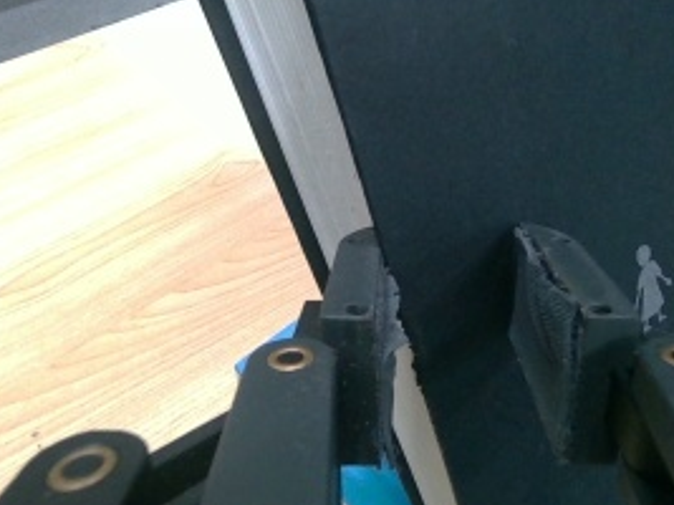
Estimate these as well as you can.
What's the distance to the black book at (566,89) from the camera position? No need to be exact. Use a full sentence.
In camera coordinates, the black book at (566,89) has a depth of 95 mm.
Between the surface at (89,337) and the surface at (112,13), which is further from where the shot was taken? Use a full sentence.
Seen from the camera, of the surface at (112,13) and the surface at (89,337) the further one is the surface at (112,13).
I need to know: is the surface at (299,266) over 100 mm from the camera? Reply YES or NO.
YES.
